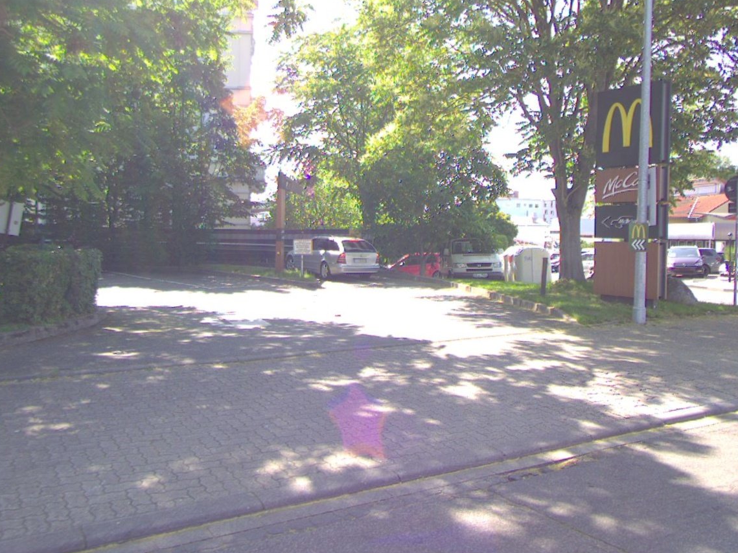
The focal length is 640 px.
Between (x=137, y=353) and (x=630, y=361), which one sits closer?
(x=137, y=353)

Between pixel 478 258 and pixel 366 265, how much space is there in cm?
433

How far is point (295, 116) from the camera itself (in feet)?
88.0

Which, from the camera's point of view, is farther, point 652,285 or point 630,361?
point 652,285

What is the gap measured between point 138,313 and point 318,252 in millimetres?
10657

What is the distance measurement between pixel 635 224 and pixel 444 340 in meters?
4.93

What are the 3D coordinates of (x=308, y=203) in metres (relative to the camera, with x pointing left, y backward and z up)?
(2.91, -30.13, 3.37)

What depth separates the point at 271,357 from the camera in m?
7.67

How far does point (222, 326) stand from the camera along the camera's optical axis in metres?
9.42

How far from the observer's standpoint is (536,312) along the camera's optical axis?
477 inches

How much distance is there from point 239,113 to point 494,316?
13837mm

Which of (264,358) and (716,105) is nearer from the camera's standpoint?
(264,358)

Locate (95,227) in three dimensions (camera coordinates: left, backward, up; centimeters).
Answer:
(1000, -2271, 171)

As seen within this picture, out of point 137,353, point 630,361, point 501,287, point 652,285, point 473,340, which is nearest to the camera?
point 137,353

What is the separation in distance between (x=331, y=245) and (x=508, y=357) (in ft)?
42.2

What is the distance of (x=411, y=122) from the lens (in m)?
17.0

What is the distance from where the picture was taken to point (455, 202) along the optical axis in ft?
80.7

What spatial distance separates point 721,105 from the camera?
1655 centimetres

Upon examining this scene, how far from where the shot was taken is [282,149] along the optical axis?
83.5 feet

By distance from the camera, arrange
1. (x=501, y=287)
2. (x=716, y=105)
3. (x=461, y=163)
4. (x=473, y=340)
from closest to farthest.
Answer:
(x=473, y=340), (x=501, y=287), (x=716, y=105), (x=461, y=163)

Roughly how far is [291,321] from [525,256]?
50.9ft

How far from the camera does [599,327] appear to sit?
418 inches

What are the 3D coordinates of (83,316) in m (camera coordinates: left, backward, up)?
(4.50, -9.83, -0.62)
